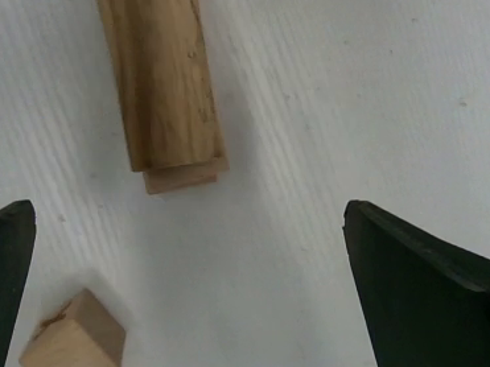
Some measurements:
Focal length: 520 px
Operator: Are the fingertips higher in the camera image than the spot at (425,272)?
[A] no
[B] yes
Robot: [B] yes
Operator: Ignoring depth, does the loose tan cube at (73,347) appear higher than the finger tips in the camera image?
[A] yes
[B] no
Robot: [B] no
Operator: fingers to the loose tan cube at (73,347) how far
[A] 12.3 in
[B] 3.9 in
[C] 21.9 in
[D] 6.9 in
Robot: [B] 3.9 in
